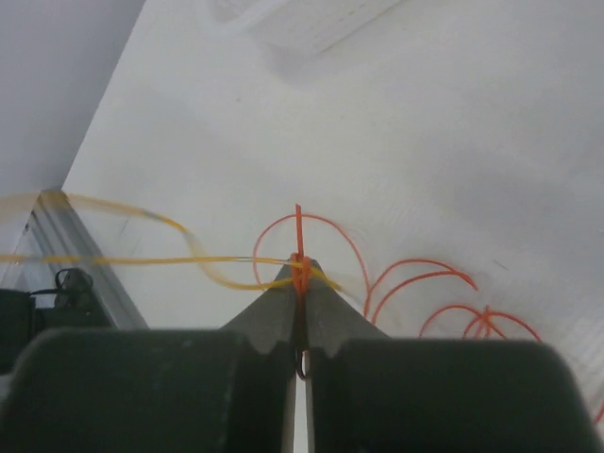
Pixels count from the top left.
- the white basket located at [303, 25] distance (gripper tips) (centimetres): 22
